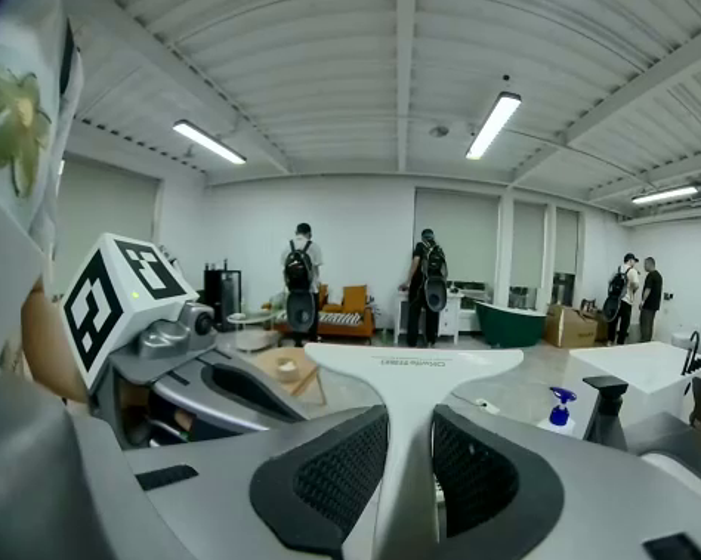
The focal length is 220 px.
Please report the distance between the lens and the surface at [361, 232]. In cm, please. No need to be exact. 364 centimetres
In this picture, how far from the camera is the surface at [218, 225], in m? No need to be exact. 4.15 metres
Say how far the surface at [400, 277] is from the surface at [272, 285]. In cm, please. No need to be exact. 217 centimetres
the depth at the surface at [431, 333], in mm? 2791 millimetres
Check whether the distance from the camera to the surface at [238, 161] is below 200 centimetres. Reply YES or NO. NO
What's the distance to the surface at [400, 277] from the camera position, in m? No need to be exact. 3.51 metres
